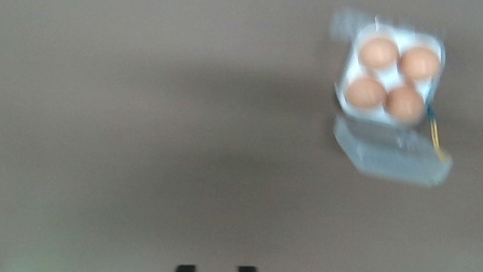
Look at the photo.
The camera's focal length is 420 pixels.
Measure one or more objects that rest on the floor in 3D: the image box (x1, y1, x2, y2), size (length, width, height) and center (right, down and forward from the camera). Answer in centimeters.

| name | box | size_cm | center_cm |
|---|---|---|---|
| clear plastic egg carton | [332, 12, 445, 126] | [12.4, 10.6, 3.6] | [15.6, -7.0, 46.7] |

